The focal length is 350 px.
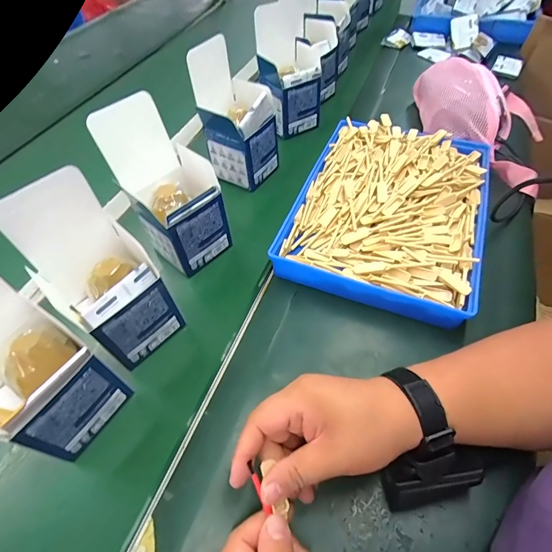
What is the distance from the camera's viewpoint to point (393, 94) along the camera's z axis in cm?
71.1

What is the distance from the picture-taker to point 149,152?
1.361 feet

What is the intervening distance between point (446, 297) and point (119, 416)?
0.369 meters

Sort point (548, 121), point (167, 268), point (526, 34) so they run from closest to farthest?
1. point (167, 268)
2. point (526, 34)
3. point (548, 121)

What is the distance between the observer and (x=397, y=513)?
0.965 ft

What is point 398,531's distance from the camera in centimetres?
28.7

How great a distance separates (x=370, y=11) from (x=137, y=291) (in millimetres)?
1005

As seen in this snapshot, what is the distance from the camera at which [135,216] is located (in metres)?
0.437

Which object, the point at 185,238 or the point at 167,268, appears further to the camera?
the point at 167,268

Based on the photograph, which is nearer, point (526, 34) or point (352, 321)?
point (352, 321)

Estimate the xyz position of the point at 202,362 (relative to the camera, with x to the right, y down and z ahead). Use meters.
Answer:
(-0.086, 0.102, 0.406)

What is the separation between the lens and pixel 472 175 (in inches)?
18.98

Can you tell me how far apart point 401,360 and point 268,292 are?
0.562 ft

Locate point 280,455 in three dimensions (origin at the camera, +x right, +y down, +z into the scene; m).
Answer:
(0.003, 0.138, 0.268)

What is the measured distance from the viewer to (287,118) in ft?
1.992

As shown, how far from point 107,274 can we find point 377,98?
0.640 meters

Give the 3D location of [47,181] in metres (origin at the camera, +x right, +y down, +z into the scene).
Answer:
(-0.196, -0.081, 0.298)

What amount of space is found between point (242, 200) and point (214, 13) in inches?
34.91

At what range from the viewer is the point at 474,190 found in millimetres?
472

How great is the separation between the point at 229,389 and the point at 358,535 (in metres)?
0.168

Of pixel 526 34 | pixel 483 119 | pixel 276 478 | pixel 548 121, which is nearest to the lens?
pixel 276 478

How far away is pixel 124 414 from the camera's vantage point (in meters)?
0.360

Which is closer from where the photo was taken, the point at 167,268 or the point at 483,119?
the point at 167,268
